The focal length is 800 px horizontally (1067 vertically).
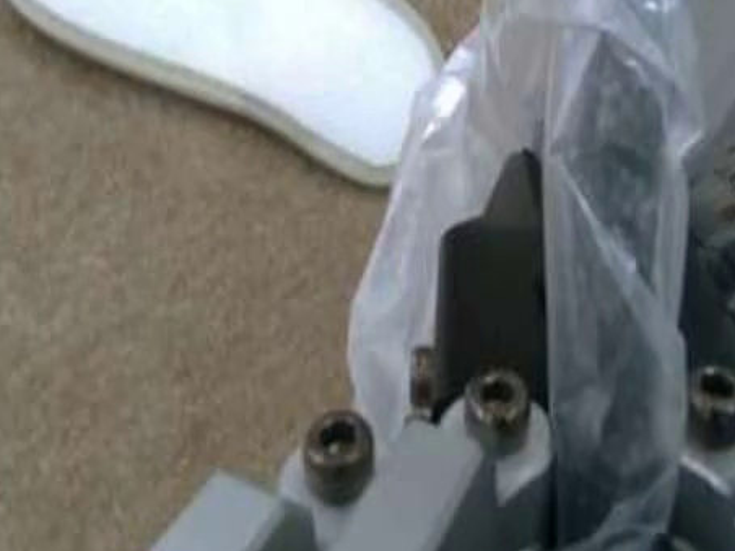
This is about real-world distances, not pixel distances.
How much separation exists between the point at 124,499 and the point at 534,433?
1.012ft

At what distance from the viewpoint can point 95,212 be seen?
415 millimetres

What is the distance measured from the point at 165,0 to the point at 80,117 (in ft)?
0.207

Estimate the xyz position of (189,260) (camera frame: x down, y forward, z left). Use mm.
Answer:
(-6, 409, 86)

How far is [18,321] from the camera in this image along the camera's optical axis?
15.61 inches

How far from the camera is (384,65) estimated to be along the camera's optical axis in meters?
0.429

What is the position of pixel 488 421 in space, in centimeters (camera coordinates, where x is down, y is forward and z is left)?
(1.3, 9.5, -1.5)

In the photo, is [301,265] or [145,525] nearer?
[145,525]

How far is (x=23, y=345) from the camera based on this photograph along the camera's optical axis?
0.393 m

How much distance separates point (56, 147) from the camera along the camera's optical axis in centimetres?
42.5

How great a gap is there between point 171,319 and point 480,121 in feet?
0.904

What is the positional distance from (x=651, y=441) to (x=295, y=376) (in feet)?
0.997

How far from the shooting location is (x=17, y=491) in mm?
373

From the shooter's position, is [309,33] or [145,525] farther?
[309,33]

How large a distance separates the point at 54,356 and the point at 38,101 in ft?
0.353

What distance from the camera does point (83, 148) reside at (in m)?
0.425

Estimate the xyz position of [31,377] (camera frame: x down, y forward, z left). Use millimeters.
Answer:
(34, 388, 151)

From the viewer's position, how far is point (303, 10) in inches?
17.04

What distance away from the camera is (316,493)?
0.311ft

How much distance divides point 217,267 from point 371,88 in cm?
10.6
